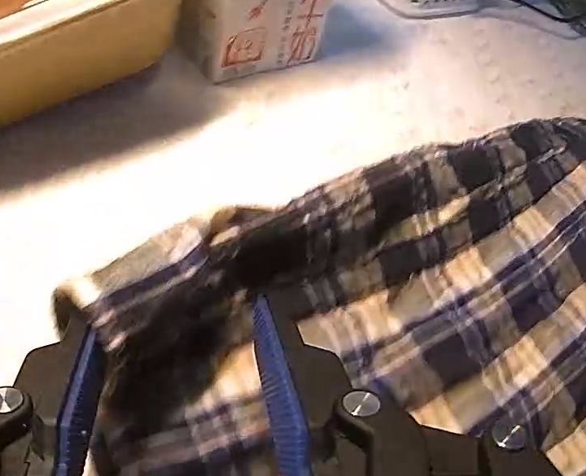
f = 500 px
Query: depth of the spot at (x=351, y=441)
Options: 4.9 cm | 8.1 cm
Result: 8.1 cm
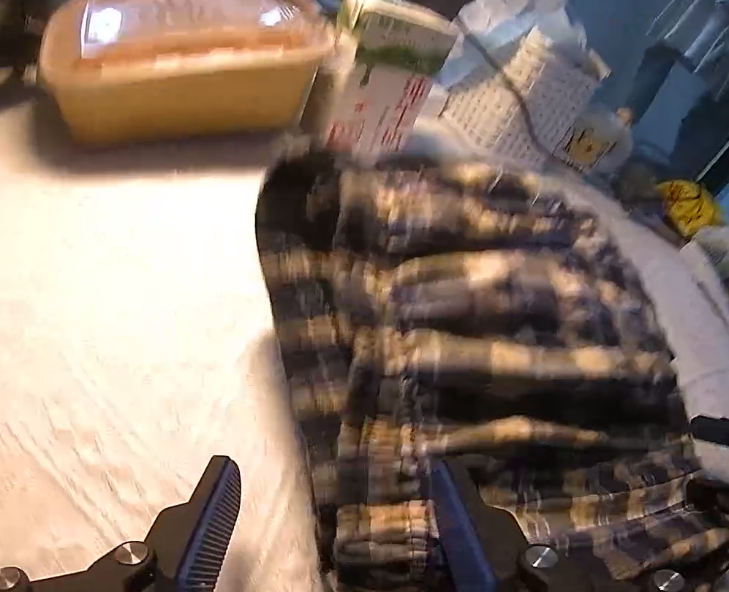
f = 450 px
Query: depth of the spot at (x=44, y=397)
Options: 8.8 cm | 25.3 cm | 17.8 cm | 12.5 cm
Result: 12.5 cm
